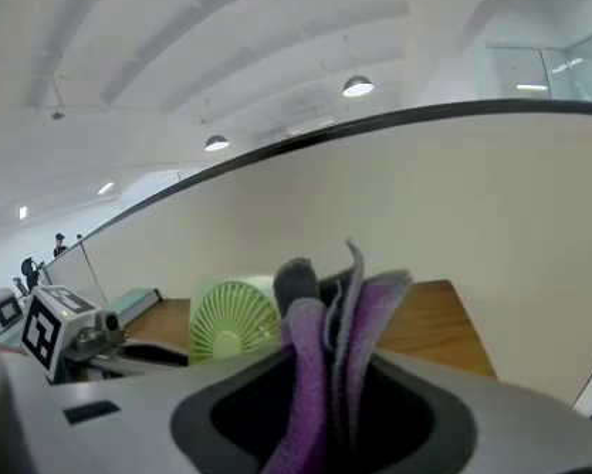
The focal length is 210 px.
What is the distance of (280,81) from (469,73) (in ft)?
12.029

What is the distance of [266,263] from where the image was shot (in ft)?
1.356

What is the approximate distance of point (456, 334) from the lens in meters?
0.196

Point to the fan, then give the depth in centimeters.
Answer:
[230,320], 17.1 centimeters

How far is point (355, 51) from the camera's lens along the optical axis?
3356mm

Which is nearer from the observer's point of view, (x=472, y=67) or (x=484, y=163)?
(x=484, y=163)

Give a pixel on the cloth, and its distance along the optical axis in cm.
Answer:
(315, 373), 8.1 cm

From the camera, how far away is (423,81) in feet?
9.731

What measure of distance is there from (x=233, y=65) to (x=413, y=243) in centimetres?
470.2

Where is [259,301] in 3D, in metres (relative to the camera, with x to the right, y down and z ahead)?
(-0.030, 0.050, 0.164)

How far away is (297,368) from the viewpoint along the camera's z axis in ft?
0.289

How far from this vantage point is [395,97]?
476.7 centimetres

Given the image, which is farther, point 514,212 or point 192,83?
point 192,83

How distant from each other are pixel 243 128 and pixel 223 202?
6199 millimetres

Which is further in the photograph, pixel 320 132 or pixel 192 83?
pixel 192 83

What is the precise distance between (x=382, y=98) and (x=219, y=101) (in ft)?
13.574

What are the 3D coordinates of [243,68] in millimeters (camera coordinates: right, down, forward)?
(-1108, -3229, 3548)

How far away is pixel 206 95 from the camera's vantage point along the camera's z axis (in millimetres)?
4025

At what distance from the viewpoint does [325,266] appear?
0.368 metres
